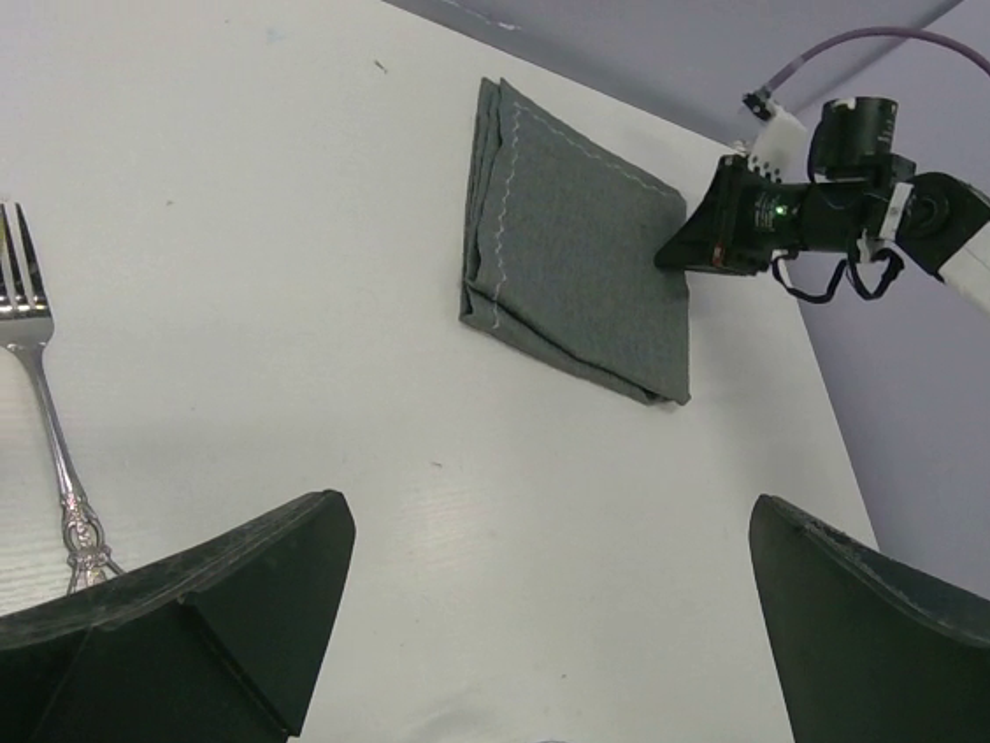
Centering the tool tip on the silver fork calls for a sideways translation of 21.2cm left.
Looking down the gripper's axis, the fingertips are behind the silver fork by 6.6cm.
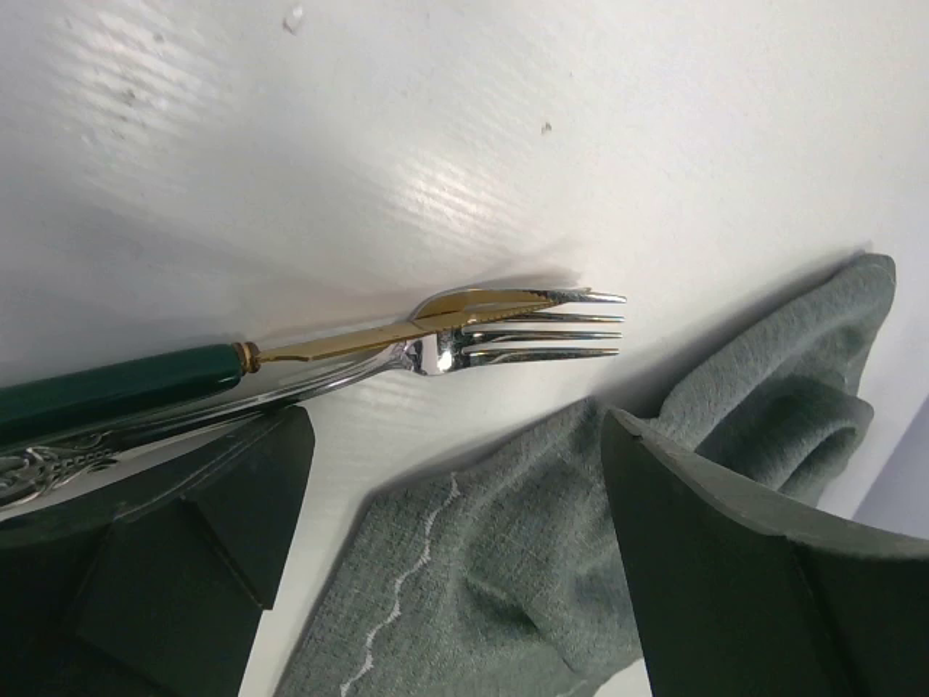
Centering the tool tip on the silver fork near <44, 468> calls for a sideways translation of 8.2cm left.
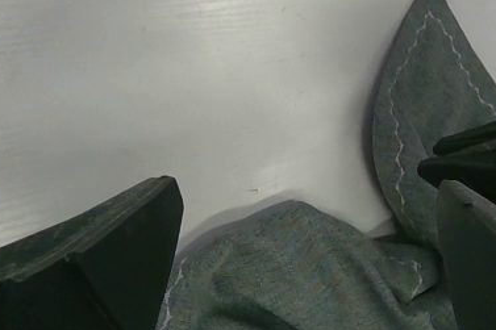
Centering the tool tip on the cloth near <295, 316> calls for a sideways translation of 1.4cm left.
